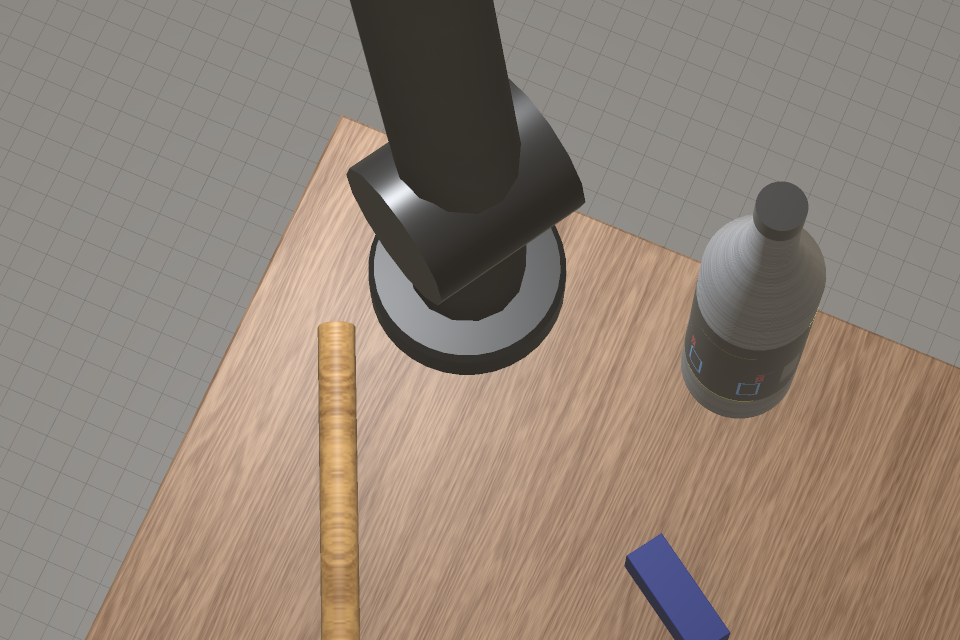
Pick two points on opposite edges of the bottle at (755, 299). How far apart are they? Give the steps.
Physical size ~ 7.3 cm
Endpoints: (697, 280), (813, 318)
Size in the image = sqrt((813 - 697)**2 + (318 - 280)**2) = 122 px
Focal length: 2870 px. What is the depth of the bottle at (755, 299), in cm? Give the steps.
Distance from the camera = focal length * physical size / size in the image = 2870 * 7.3 / 122 = 171.7 cm
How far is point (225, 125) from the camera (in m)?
2.696
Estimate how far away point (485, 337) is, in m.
1.878
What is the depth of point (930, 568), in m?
1.865
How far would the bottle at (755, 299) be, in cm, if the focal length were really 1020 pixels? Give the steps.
Distance from the camera = focal length * physical size / size in the image = 1020 * 7.3 / 122 = 61.0 cm
